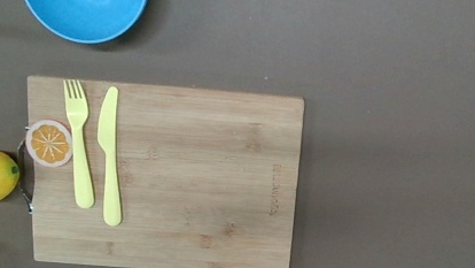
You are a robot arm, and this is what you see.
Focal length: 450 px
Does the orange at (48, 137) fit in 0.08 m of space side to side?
Yes.
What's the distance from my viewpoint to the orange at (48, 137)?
0.534 m.
